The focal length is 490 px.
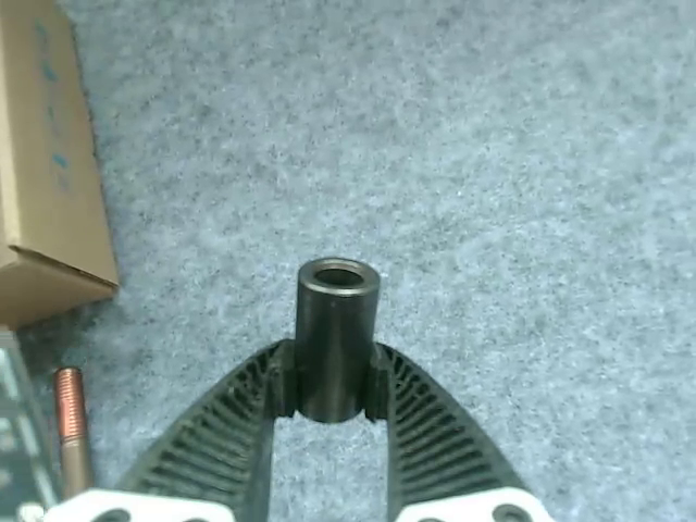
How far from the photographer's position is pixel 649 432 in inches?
6.54

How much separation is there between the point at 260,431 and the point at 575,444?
4.79 inches

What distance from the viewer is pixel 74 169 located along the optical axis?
197mm

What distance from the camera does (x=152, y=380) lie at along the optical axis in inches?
7.53

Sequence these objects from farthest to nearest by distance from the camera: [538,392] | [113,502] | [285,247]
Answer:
[285,247] → [538,392] → [113,502]

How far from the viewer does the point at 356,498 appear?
0.171 meters

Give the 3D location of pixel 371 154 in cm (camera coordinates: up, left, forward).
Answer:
(4.5, -0.5, 20.7)

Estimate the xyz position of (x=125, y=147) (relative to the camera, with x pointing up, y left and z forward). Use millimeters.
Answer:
(52, 106, 223)

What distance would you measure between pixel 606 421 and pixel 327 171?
0.140 meters

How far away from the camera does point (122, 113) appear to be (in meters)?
0.228

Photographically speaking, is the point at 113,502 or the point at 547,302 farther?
the point at 547,302

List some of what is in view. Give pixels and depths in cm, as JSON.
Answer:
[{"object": "dark sleeve", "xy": [337, 314], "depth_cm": 10.5}]

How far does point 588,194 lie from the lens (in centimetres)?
19.1

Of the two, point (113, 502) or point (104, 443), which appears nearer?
point (113, 502)

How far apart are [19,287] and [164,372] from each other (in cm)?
5.8

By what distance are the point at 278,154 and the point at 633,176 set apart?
0.469 ft

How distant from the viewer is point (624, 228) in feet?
0.608

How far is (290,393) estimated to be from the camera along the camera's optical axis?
4.48 inches
